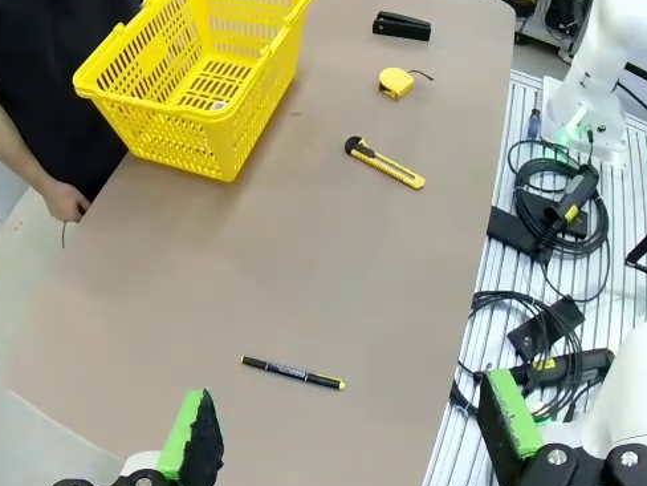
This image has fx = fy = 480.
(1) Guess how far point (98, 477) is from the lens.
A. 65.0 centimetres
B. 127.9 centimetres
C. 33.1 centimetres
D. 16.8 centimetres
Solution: B
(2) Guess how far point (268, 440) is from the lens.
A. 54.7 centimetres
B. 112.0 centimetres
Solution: A
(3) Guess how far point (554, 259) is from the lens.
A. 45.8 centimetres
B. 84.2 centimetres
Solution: B
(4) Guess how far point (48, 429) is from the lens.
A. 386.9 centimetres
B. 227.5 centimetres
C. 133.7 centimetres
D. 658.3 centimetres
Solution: C
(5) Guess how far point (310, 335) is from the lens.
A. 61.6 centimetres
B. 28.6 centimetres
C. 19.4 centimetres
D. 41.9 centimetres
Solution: A
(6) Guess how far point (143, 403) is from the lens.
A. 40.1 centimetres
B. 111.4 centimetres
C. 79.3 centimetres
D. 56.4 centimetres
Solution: D
